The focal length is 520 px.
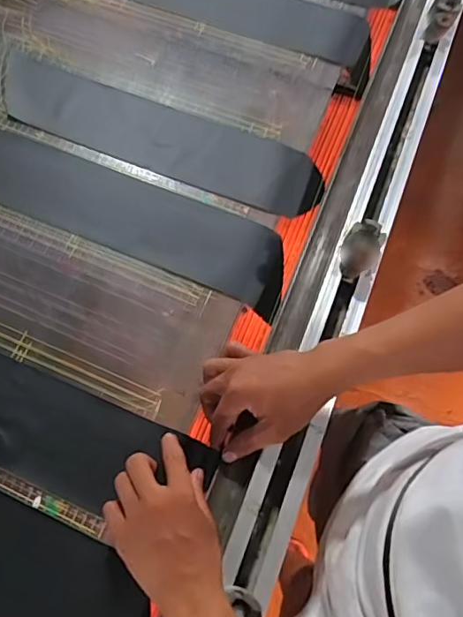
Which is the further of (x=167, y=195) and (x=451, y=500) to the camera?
(x=167, y=195)

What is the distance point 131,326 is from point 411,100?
0.511m

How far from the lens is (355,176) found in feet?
2.242

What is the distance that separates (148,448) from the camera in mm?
519

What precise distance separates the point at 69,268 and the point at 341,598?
43.0 cm

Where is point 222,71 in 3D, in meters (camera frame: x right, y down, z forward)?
(-0.017, -0.333, 0.727)

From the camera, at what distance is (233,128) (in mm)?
693

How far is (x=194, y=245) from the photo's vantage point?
2.030 feet

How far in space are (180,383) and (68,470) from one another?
14.7 centimetres

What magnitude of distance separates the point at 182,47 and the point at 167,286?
0.365 metres

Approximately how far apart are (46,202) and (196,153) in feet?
0.677

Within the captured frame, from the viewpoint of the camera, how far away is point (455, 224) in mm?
1722

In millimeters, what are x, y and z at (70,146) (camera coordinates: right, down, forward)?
(-213, -214, 651)

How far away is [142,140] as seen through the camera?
2.174ft

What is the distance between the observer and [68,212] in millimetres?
606

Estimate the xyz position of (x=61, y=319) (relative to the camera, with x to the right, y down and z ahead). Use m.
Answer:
(-0.194, 0.013, 0.560)

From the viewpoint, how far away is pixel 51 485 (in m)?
0.499

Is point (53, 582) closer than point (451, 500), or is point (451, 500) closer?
point (451, 500)

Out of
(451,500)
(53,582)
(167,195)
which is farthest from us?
(167,195)

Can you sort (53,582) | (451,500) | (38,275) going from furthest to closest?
(38,275), (53,582), (451,500)

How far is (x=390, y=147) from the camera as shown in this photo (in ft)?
2.269

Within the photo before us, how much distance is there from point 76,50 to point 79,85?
0.256 feet

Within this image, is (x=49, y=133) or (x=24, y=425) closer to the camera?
(x=24, y=425)
